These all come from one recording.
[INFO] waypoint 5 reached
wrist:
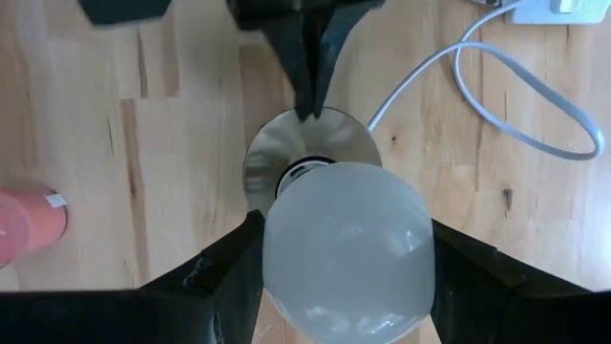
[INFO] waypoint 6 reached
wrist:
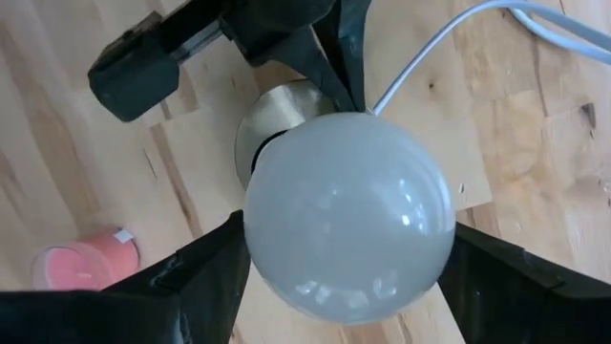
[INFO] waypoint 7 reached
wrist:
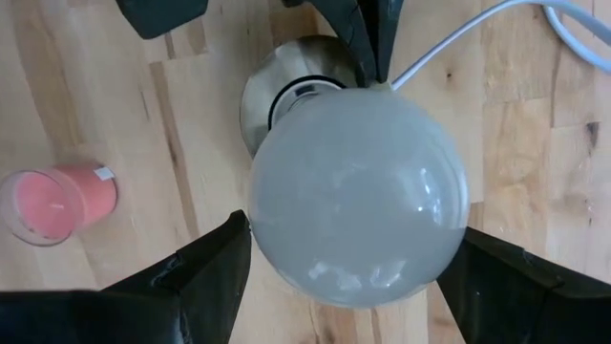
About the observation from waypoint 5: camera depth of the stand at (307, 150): 219 mm
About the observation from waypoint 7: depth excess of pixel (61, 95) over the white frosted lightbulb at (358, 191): 141 mm
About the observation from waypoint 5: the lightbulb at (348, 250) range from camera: 85 mm
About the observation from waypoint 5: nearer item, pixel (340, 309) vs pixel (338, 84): pixel (340, 309)
